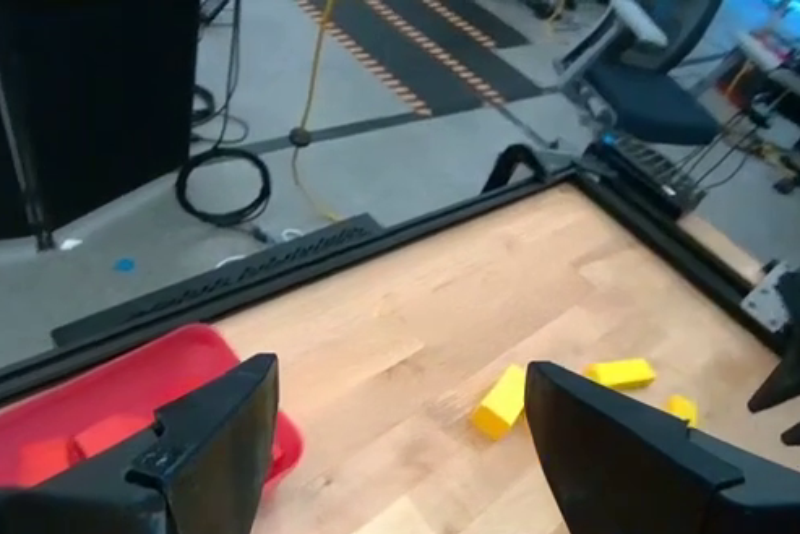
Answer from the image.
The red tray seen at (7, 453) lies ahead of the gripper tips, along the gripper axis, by 0.163 meters.
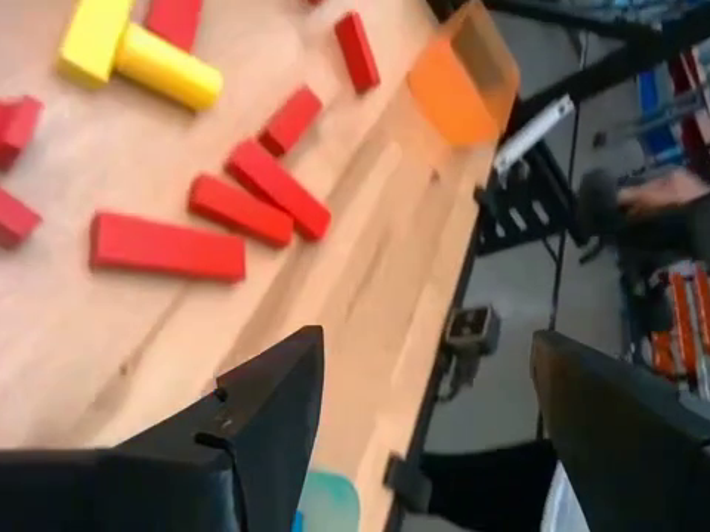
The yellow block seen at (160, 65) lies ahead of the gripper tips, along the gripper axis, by 0.225 meters.
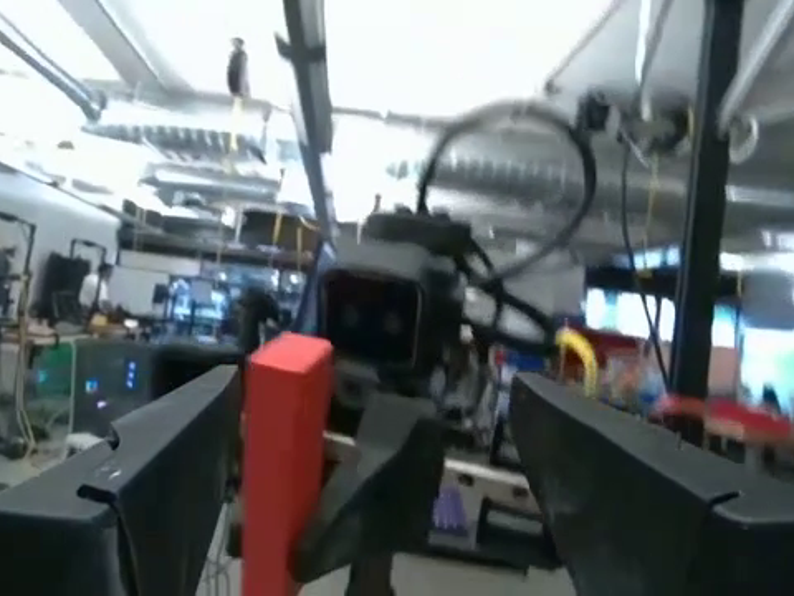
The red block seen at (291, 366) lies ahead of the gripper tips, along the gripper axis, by 0.022 meters.
